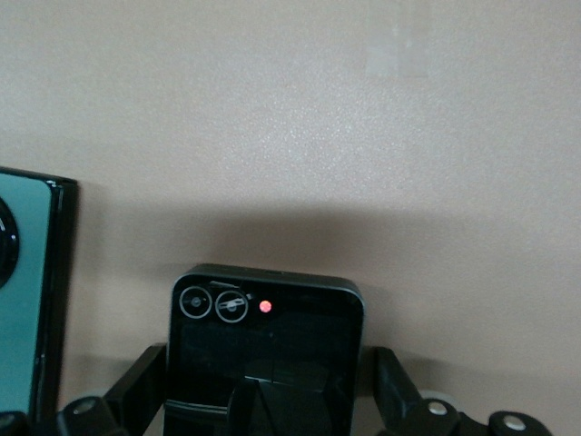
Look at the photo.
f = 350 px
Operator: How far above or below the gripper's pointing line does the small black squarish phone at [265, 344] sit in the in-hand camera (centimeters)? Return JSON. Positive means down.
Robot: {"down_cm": -2}
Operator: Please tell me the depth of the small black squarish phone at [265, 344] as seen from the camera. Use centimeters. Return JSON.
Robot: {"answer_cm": 13}
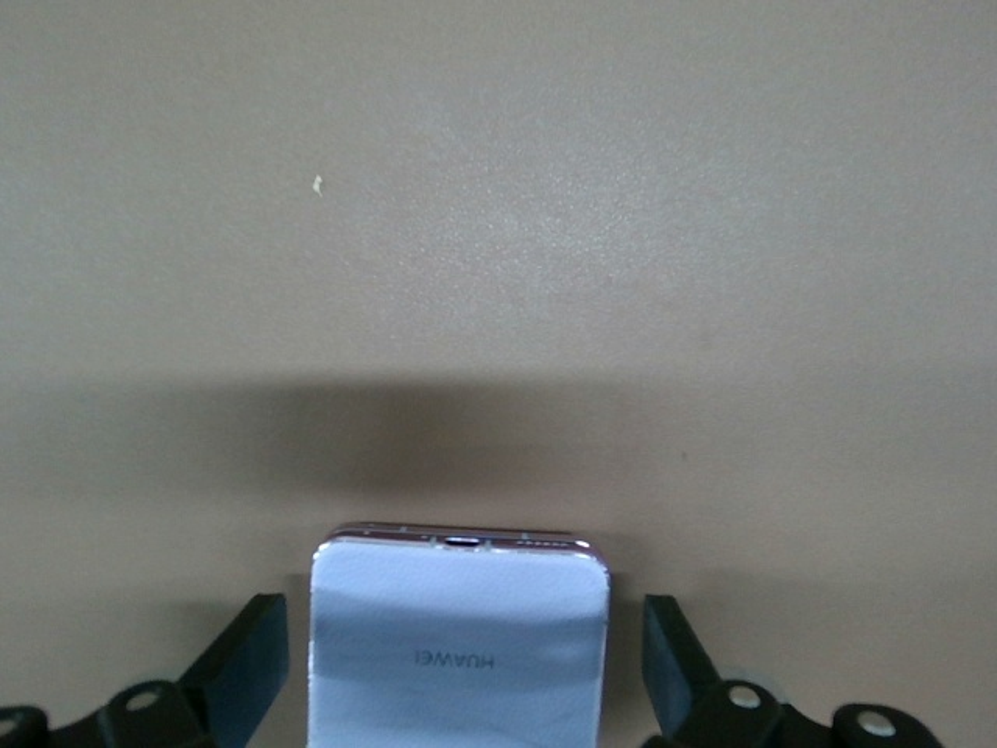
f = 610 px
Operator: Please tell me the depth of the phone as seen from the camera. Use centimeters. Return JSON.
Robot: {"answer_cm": 15}
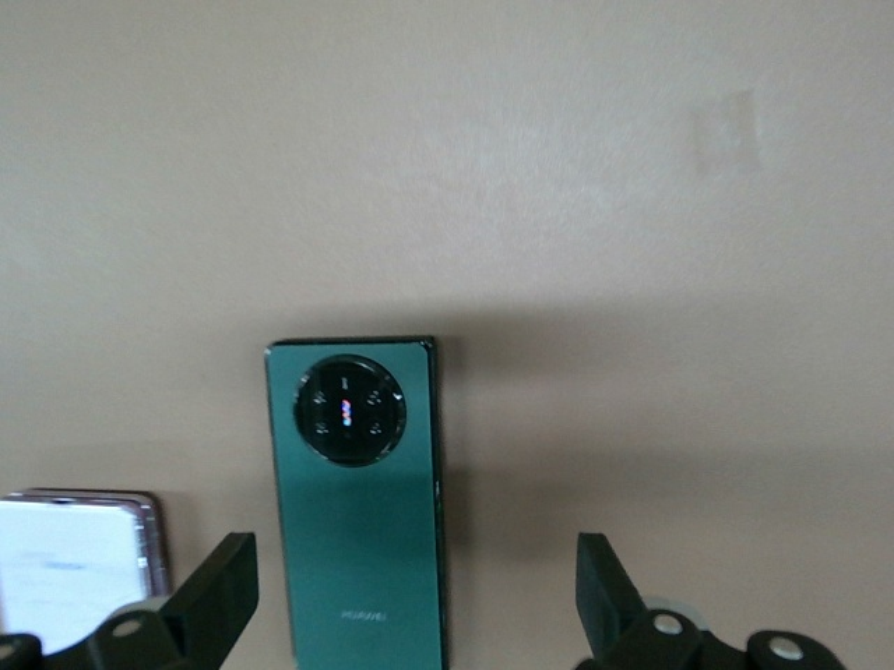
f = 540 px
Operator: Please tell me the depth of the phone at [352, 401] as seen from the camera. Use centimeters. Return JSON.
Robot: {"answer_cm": 22}
